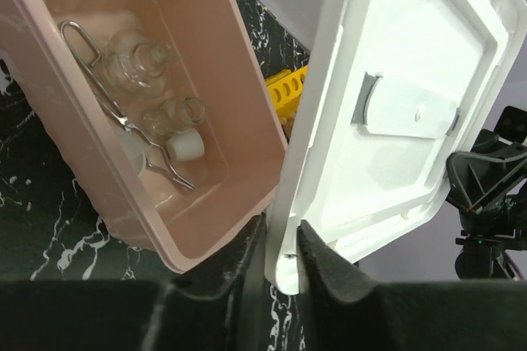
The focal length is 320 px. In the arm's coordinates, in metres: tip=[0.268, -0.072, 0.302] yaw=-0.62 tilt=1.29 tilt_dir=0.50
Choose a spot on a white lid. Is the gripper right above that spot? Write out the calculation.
White lid: at (411, 61)
Where the gripper would land: (44, 225)
Error right in the image ~ 0.074 m
Error up in the image ~ 0.099 m
Image right, in the arm's axes = (cos(yaw), sin(yaw)) = (cos(-0.62), sin(-0.62)) = (0.814, -0.581)
Image up, in the arm's axes = (-sin(yaw), cos(yaw)) = (0.581, 0.814)
Move = error right * image right + error up * image up = 0.074 * (0.814, -0.581) + 0.099 * (0.581, 0.814) = (0.118, 0.038) m
New position = tip + move = (0.268, -0.072) + (0.118, 0.038) = (0.386, -0.034) m
Length of the move = sqrt(0.118**2 + 0.038**2) = 0.124 m
Lined up (within 0.02 m)? 0.124 >= 0.02, so no
